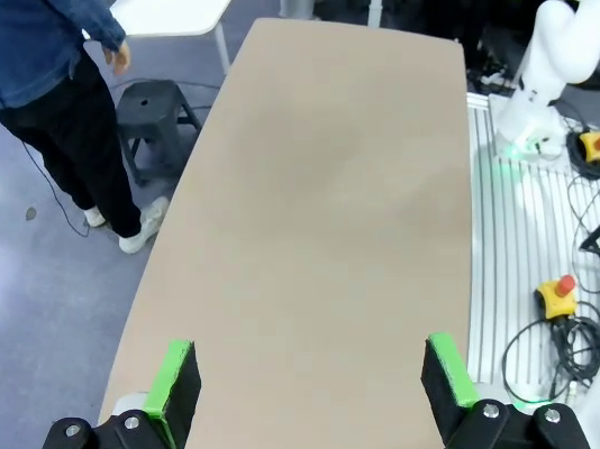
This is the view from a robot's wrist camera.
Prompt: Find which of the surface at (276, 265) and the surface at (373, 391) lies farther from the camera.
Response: The farther one is the surface at (276, 265).

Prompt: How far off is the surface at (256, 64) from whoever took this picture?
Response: Roughly 99.7 centimetres.

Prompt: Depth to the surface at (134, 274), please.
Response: The depth is 170.2 centimetres.

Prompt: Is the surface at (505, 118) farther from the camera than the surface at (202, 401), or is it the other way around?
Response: The surface at (505, 118) is more distant.

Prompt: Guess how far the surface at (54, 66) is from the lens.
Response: Its depth is about 89.0 centimetres.

